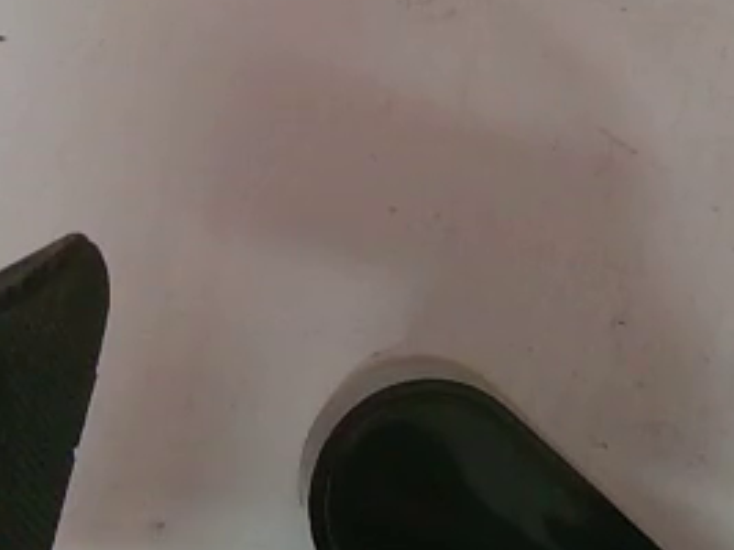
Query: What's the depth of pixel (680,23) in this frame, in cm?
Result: 19.3 cm
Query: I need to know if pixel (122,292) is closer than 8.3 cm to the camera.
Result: No
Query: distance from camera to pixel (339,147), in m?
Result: 0.192 m
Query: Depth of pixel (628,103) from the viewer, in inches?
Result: 7.5 in
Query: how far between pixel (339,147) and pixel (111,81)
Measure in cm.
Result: 4.4 cm
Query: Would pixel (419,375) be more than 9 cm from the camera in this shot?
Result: Yes
